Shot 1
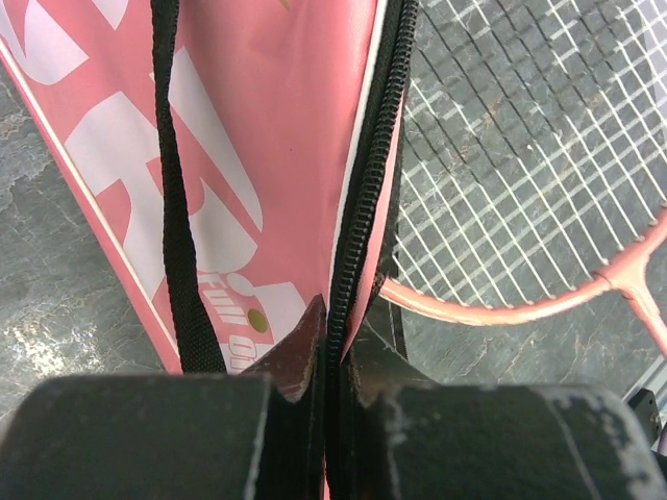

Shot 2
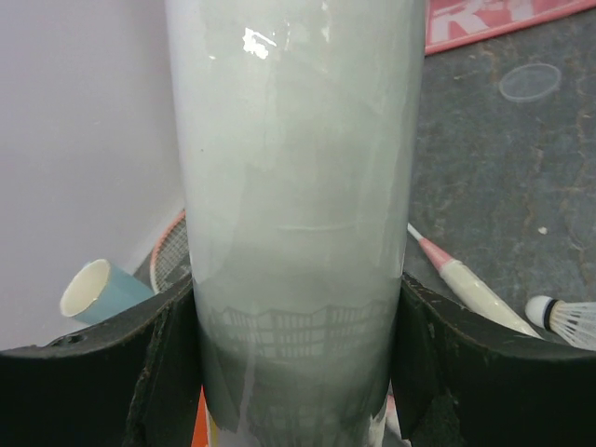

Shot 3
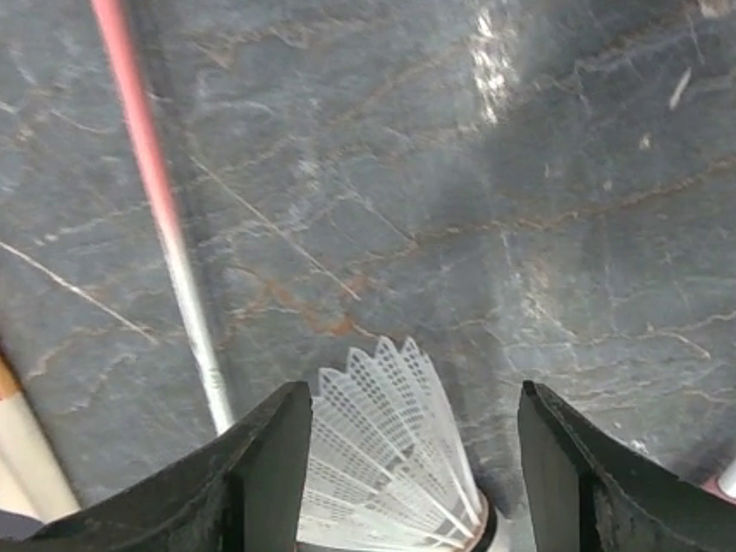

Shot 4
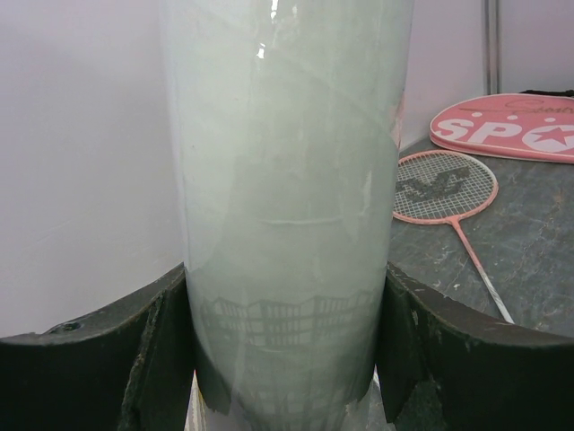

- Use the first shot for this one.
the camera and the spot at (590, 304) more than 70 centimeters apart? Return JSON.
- {"result": false}
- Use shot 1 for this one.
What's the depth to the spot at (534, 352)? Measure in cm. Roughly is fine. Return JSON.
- {"result_cm": 40}
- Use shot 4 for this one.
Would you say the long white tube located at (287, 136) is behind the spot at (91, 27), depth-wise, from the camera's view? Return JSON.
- {"result": false}
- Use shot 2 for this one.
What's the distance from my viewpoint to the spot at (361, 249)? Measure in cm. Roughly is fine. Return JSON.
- {"result_cm": 9}
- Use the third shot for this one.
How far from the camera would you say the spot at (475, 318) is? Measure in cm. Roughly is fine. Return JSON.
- {"result_cm": 19}
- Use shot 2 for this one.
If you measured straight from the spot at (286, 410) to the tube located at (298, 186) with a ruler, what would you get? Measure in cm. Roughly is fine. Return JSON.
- {"result_cm": 6}
